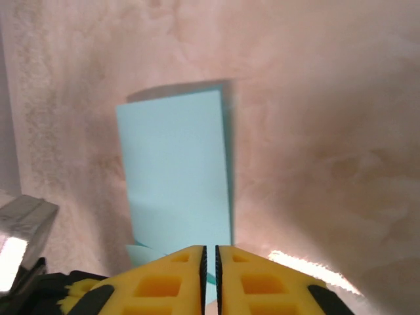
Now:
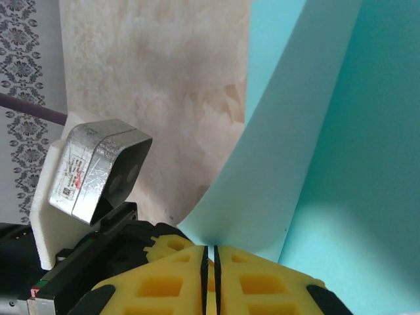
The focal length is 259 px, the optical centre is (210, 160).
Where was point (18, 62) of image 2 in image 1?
out of view
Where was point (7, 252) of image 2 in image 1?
out of view
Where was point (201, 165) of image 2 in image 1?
[110, 214]
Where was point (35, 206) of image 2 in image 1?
out of view
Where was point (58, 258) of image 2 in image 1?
out of view
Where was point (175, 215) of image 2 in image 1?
[103, 258]
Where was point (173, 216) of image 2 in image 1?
[101, 258]
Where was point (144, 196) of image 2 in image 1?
[81, 247]
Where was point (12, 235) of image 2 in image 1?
out of view
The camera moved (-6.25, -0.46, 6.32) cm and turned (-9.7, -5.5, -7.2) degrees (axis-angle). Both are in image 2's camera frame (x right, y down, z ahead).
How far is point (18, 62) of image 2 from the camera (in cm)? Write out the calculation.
In image 1: out of view, so can't triangulate
Depth ≈ 50.6 cm
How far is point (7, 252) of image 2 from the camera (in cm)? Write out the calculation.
In image 1: out of view, so can't triangulate
Depth ≈ 14.4 cm
